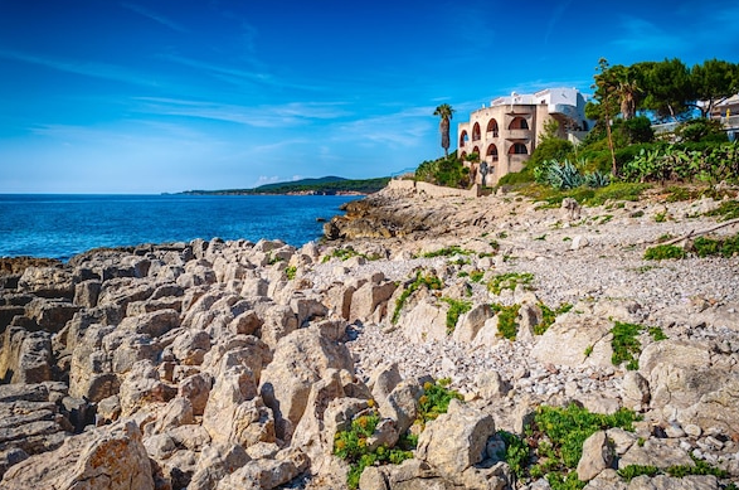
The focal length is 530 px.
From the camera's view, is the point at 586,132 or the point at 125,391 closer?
the point at 125,391

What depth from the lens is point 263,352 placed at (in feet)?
39.4

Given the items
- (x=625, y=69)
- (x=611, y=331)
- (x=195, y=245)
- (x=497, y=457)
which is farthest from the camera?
(x=625, y=69)

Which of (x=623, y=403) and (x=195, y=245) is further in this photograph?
(x=195, y=245)

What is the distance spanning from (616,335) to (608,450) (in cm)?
413

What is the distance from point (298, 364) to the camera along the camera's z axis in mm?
10254

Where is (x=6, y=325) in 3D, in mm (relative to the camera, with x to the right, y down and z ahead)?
(-12059, 2682, 17477)

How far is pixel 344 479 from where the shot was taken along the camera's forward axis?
716 cm

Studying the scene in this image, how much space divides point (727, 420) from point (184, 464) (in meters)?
7.79

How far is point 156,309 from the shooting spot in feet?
53.8

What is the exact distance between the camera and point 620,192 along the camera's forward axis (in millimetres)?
31344

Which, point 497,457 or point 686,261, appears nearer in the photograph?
point 497,457

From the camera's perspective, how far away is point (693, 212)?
23.6 meters

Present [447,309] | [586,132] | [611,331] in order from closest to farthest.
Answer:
[611,331], [447,309], [586,132]

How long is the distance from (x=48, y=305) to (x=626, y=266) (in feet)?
61.6

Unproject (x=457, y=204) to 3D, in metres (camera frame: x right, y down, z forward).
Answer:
(8.73, -3.99, 52.45)

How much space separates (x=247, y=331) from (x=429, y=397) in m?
6.44

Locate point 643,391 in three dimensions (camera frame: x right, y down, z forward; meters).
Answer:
(4.45, 2.37, 8.60)

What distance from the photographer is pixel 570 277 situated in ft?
50.3

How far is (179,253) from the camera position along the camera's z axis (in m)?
32.0

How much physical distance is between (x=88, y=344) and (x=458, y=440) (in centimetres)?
1071

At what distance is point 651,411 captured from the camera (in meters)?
8.22

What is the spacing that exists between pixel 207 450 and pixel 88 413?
205 inches
